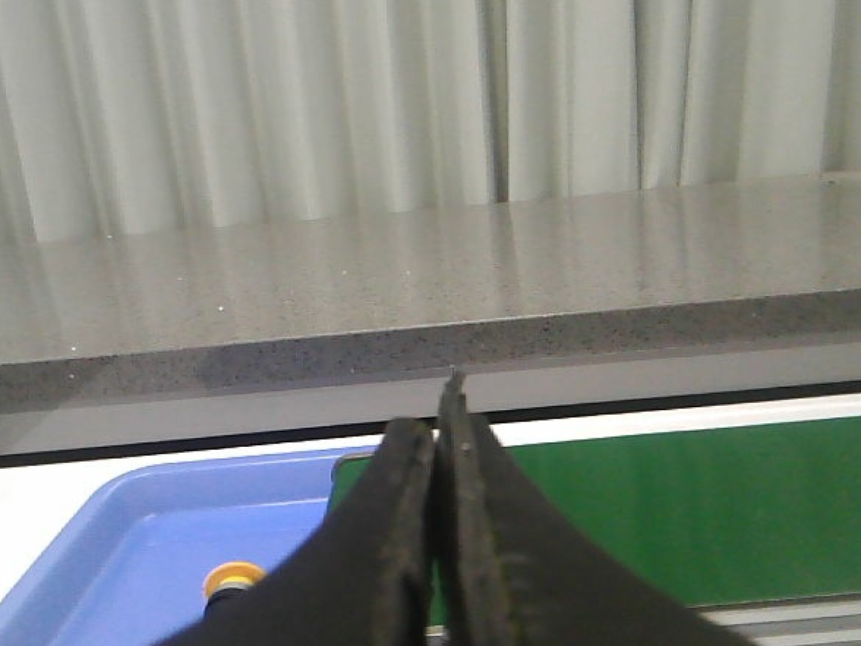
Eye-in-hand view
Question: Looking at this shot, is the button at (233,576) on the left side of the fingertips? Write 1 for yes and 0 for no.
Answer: 1

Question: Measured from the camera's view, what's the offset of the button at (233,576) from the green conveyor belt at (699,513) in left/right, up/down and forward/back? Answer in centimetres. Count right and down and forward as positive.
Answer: -24.6, 5.0, 4.8

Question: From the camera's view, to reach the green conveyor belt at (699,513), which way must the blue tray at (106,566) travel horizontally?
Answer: right

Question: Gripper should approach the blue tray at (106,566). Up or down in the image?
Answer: down

